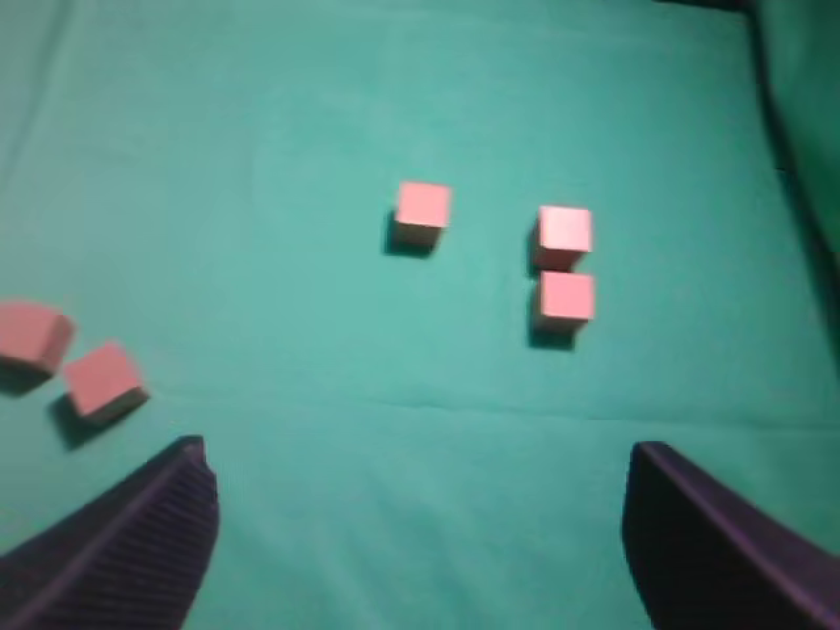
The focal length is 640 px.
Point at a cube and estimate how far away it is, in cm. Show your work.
Pixel: (106, 386)
Endpoints: (88, 353), (120, 415)
Apparent size = √((120 − 88)² + (415 − 353)²) = 70 px
True size ≈ 3.9 cm
Distance from the camera = focal length × true size ÷ apparent size = 640 × 3.9 ÷ 70 = 35.7 cm
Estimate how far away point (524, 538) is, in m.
0.363
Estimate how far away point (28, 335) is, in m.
0.348
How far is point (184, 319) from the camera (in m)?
0.387
